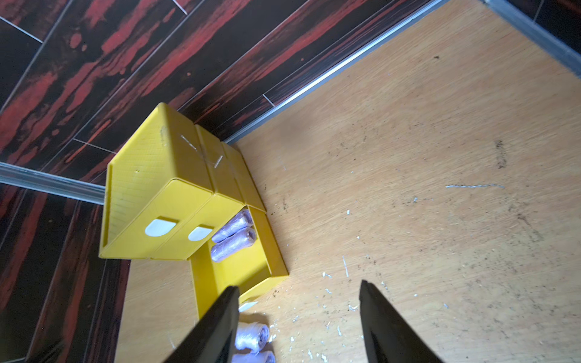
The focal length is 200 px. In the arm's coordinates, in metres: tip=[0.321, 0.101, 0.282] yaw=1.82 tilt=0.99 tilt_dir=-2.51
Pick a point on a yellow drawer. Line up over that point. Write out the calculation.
Yellow drawer: at (151, 175)
Going straight down, the gripper lands at: (384, 284)
Offset right in the picture ≈ -0.294 m
Offset up in the picture ≈ 0.145 m
Picture right, in the arm's axes = (cos(yaw), sin(yaw)) = (cos(1.82), sin(1.82)) = (-0.247, 0.969)
Picture up, in the arm's axes = (-sin(yaw), cos(yaw)) = (-0.969, -0.247)
Move = offset right × picture right + offset up × picture up = -0.294 × (-0.247, 0.969) + 0.145 × (-0.969, -0.247) = (-0.068, -0.321) m
Target = tip + move = (0.321, 0.101) + (-0.068, -0.321) = (0.253, -0.220) m
Length of the move = √((-0.068)² + (-0.321)²) = 0.328 m
Lined up already (within 0.02 m)? 0.328 ≥ 0.02, so no
